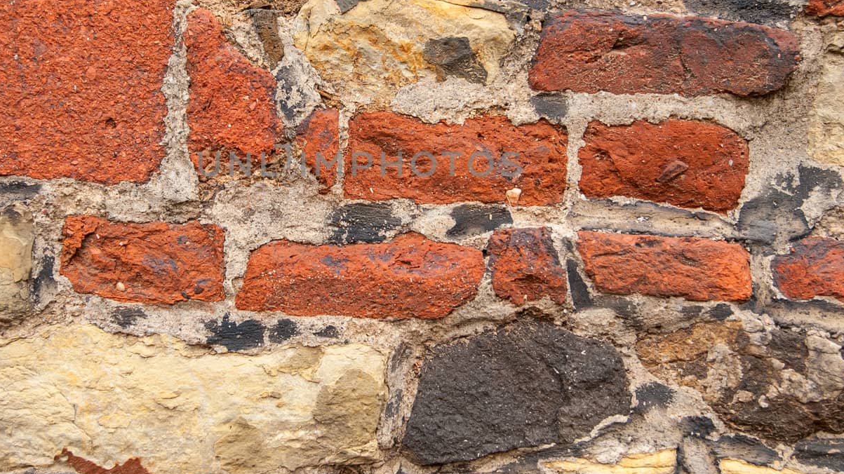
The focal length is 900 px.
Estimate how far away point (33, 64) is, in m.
0.716
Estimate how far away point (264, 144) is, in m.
0.732
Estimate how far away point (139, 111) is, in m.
0.723
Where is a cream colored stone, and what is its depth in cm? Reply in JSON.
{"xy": [158, 407], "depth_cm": 73.3}
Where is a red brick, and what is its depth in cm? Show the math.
Pixel: (661, 55)
Opposite edges: (538, 52), (796, 57)
Size in pixels = sqrt((796 - 538)**2 + (57 - 52)**2) = 258 px
Actual size ~ 20.9 cm
Depth = focal length * actual size / size in pixels = 900 * 20.9 / 258 = 72.9 cm
